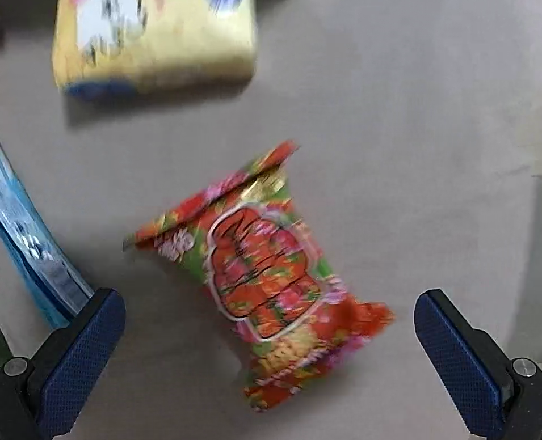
Q: With pixel (47,142) as zero, what's the depth of pixel (508,38)? Reply in plain English.
A: Compared with pixel (47,142), pixel (508,38) is farther from the lens by 2.4 centimeters.
Q: Estimate how far from the lens pixel (452,79) is. Reply in plain English.
A: Along the camera's viewing axis, pixel (452,79) is 16.4 centimeters out.
Q: For pixel (347,403) and pixel (134,148), which is farther from the camera? Reply in plain English.
A: In terms of distance to the camera, between pixel (347,403) and pixel (134,148) the larger belongs to pixel (347,403).
Q: How much distance separates the camera from pixel (481,107)? Reply in plain English.
A: From where the picture was taken, pixel (481,107) is about 16.9 centimeters away.
Q: the depth at pixel (40,212)? Reply in plain English.
A: Pixel (40,212) appears at a camera distance of 15.0 centimeters.
Q: If you stretched a string from pixel (452,79) straight to pixel (347,403), how long would it be? Reply in plain English.
A: A string stretched from pixel (452,79) to pixel (347,403) would measure 19.2 centimeters.
